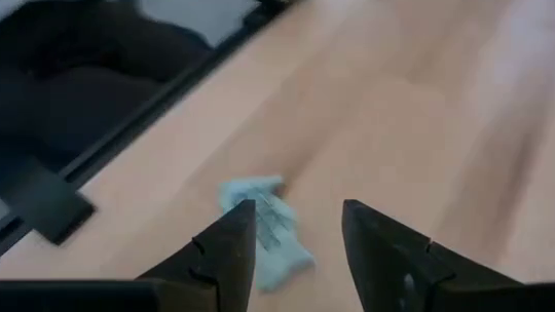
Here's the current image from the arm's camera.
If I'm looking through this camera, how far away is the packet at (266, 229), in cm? About 15.2 cm.
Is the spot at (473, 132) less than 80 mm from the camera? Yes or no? No
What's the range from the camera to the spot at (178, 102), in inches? About 8.3 in from the camera.
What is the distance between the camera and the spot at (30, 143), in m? Roughly 0.498 m.
